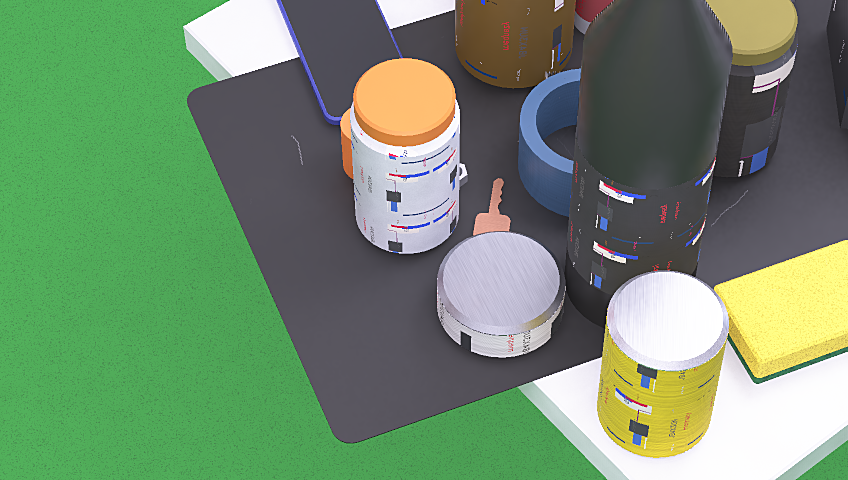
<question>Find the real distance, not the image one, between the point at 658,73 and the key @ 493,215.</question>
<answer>I'd say 1 foot.</answer>
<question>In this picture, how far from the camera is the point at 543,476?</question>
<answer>It's about 7 feet away.</answer>
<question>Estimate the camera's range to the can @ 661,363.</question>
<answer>Roughly 4 feet.</answer>
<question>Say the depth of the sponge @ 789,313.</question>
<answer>Around 4 feet.</answer>
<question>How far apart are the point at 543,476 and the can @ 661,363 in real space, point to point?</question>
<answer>Roughly 3 feet.</answer>
